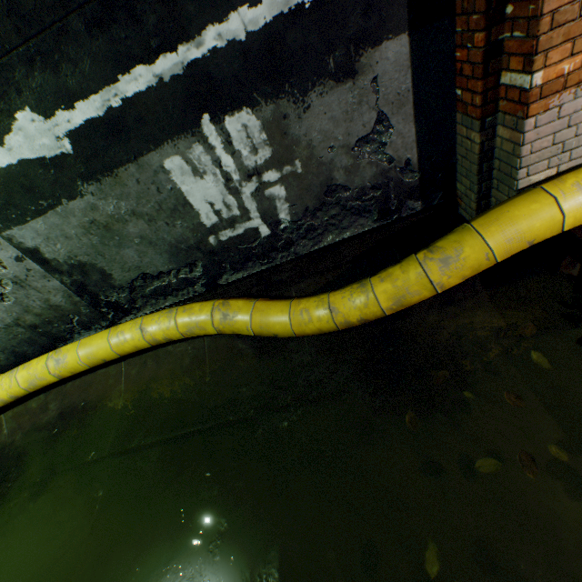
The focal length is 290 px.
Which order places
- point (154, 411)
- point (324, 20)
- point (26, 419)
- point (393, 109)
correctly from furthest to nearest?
point (26, 419) > point (154, 411) > point (393, 109) > point (324, 20)

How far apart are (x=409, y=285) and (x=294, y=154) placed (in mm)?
1599

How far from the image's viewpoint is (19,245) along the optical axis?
308cm

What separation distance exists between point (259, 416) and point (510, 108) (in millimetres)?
3373

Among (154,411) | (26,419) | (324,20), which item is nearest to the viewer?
(324,20)

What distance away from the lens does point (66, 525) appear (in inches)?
118

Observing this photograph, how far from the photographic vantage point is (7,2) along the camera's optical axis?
1815 mm

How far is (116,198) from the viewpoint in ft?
9.30

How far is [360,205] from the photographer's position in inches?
123

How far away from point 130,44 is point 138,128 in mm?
562

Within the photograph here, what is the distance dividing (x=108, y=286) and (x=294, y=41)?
320 centimetres

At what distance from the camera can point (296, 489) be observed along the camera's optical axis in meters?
2.43

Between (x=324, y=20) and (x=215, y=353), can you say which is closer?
(x=324, y=20)

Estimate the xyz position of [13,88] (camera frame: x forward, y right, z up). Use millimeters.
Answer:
(2158, -2060, 1501)

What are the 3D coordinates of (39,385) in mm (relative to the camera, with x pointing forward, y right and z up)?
(3826, -3306, -1238)

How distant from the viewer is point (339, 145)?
2695 millimetres

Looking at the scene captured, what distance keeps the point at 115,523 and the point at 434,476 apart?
2964mm

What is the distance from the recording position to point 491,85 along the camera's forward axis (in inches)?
84.1

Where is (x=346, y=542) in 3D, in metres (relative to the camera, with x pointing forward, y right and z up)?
(2.08, 0.40, -1.80)

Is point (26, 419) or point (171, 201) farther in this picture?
point (26, 419)

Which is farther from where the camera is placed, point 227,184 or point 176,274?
point 176,274

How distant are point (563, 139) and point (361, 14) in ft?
5.72

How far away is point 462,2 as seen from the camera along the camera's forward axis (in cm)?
201
